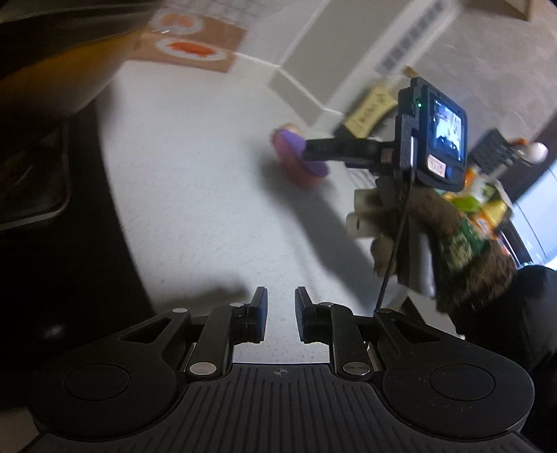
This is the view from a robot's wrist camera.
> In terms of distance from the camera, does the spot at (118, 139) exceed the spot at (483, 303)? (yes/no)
yes
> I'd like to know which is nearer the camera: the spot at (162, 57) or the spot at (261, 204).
the spot at (261, 204)
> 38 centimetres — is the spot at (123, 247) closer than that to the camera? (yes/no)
yes
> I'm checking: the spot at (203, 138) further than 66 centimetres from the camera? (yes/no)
no
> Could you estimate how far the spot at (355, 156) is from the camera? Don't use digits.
twenty-four centimetres
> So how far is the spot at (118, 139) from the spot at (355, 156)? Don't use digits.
twenty-six centimetres
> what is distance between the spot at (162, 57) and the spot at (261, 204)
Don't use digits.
thirty-nine centimetres
